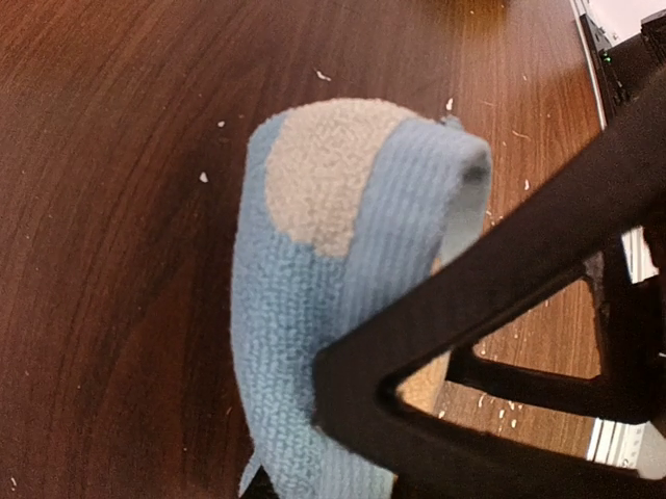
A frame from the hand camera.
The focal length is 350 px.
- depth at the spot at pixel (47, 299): 8.3 cm
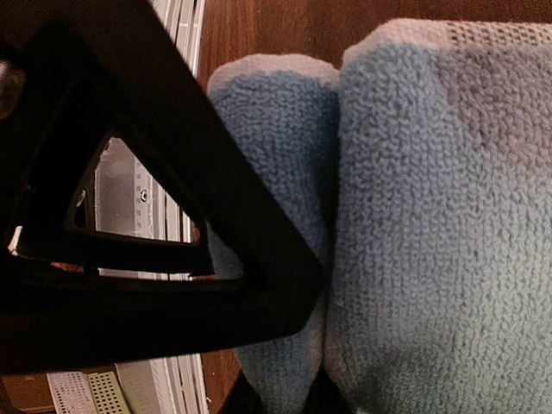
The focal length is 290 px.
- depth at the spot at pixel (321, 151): 6.4 cm
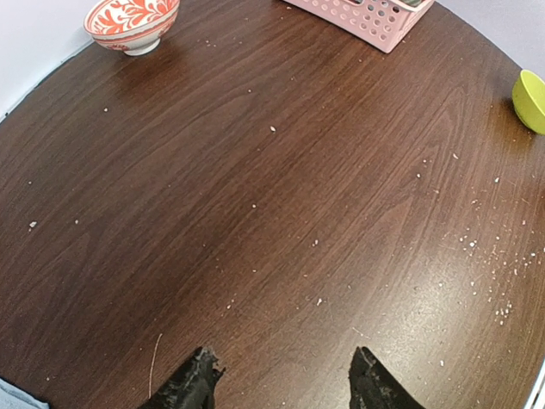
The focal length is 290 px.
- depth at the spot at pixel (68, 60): 28.9 cm
